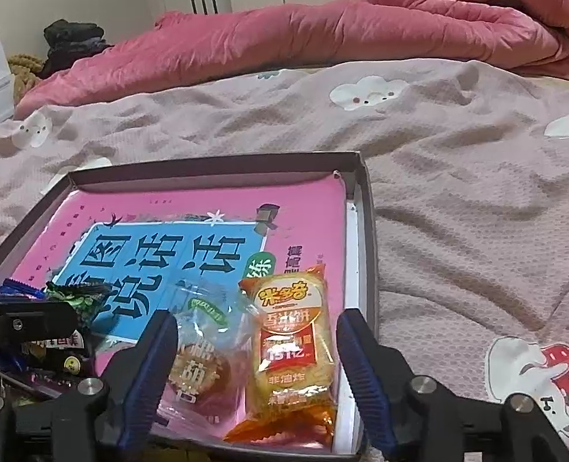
### Can you tell how far the candy bag near column 206, row 358 is from the camera? Use centimetres. Reply in plain English.
From where the picture was taken, the candy bag near column 206, row 358 is about 14.9 cm away.

### Say the depth of point column 291, row 213. Use centimetres. Reply in plain English.
In camera coordinates, point column 291, row 213 has a depth of 27.0 cm.

### Let me know the depth of point column 492, row 41. Use centimetres. Reply in plain English.
The image puts point column 492, row 41 at a depth of 54.1 cm.

### Distance from point column 299, row 68 to point column 247, row 213? Use centimetres. Reply in plain English.
Measured in 3D, the distance from point column 247, row 213 to point column 299, row 68 is 50.4 cm.

### If you measured from the camera, would point column 299, row 68 or point column 428, row 316 be closer? Reply in plain English.
The nearer to the camera, of point column 299, row 68 and point column 428, row 316, is point column 428, row 316.

